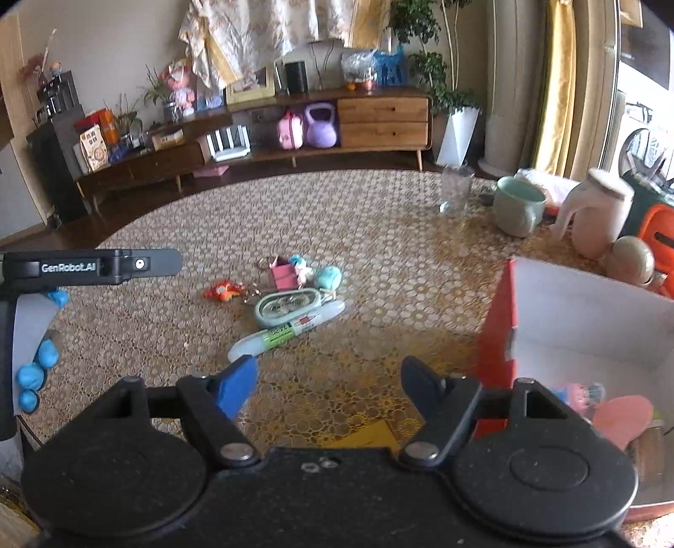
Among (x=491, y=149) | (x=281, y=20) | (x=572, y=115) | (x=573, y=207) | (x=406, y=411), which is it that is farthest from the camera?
(x=491, y=149)

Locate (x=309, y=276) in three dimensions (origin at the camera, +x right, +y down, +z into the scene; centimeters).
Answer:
(-2.7, -1.5, 40.2)

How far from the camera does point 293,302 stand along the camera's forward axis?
0.366 m

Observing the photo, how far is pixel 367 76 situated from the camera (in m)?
1.450

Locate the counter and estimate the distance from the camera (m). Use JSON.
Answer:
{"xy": [379, 236], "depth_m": 0.468}

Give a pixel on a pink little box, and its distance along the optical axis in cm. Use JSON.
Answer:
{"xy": [284, 275], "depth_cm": 36.9}

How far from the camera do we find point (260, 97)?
165.7 centimetres

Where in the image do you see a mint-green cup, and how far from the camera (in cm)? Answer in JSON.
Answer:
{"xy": [518, 207], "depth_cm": 39.3}

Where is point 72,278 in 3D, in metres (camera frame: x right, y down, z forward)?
(-0.134, -0.005, 0.122)

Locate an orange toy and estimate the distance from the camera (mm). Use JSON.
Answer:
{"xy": [223, 291], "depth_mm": 393}

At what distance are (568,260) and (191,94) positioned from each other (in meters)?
2.138

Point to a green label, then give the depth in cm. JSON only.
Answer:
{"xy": [287, 335], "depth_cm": 33.3}

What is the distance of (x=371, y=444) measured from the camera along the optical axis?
25.0cm

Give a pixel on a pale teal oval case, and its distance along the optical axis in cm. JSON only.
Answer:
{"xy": [289, 308], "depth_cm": 35.9}

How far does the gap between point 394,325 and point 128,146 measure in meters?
2.327

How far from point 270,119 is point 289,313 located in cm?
184.0

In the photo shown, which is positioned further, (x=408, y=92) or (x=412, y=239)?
(x=408, y=92)

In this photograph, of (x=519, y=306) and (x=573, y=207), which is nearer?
(x=519, y=306)

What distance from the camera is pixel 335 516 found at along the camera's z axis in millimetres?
41

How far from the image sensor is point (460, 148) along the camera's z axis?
1.612 m

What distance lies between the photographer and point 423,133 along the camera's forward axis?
154.7cm

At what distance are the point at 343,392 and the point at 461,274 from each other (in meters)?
0.225

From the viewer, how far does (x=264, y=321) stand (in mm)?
344
